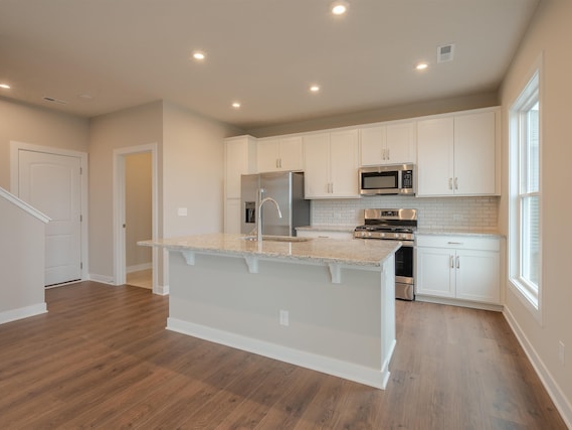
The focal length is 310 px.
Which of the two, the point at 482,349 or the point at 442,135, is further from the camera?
the point at 442,135

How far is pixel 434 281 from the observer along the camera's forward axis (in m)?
3.89

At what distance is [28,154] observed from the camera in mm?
4477

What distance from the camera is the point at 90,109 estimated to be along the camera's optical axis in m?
4.65

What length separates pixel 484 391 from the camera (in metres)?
2.04

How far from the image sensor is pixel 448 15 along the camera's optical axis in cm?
244

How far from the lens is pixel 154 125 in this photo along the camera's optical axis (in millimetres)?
4344

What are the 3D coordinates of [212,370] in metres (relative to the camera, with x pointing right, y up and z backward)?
(-0.55, -1.15, -2.31)

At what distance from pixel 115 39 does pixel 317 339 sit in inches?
120

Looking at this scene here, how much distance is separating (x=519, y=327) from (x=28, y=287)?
5.00 meters

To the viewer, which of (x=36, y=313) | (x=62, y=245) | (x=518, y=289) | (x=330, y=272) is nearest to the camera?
(x=330, y=272)

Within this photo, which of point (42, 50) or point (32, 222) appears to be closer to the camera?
point (42, 50)

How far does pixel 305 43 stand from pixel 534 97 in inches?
79.7

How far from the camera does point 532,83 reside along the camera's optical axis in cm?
249

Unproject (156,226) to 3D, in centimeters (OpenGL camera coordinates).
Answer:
(-180, -15, -432)

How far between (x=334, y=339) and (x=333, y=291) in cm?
35

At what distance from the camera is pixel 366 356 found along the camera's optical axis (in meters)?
2.14

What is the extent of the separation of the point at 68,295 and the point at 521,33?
5837 mm

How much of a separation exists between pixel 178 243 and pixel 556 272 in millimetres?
2662

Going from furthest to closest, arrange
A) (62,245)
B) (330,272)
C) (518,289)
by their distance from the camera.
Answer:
(62,245)
(518,289)
(330,272)

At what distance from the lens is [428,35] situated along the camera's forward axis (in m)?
2.72

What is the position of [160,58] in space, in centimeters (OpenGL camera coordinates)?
(-125, 155, -310)

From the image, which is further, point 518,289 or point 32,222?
point 32,222
